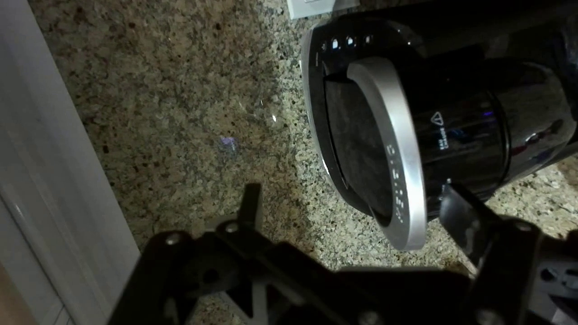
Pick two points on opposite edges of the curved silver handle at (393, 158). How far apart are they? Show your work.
Physical span ≈ 12.3 cm
Endpoints: (371, 57), (413, 249)
Apparent span = √((413 - 371)² + (249 - 57)²) = 197 px
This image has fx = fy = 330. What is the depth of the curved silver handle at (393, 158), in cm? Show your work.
Depth = focal length × physical span / apparent span = 330 × 12.3 / 197 = 20.6 cm
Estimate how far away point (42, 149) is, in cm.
38.2
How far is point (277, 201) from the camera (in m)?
0.552
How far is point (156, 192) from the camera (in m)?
0.486
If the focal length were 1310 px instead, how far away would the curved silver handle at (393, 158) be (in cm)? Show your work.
Depth = focal length × physical span / apparent span = 1310 × 12.3 / 197 = 81.8 cm
